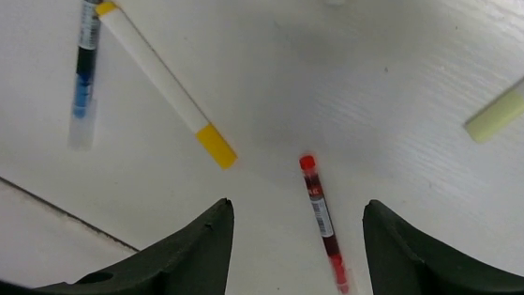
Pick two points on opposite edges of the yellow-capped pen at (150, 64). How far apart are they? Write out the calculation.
Physical size ≈ 12.2 cm
Edge pixels: (101, 4), (232, 164)
Size in pixels = √((232 - 101)² + (164 - 4)²) = 207 px
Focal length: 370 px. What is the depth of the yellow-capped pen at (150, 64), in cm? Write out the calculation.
Depth = focal length · physical size / size in pixels = 370 · 12.2 / 207 = 21.8 cm
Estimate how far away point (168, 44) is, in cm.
22.2
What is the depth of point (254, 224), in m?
0.27
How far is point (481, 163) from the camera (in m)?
0.21
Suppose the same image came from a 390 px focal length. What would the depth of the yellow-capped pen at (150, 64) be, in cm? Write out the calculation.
Depth = focal length · physical size / size in pixels = 390 · 12.2 / 207 = 23.0 cm
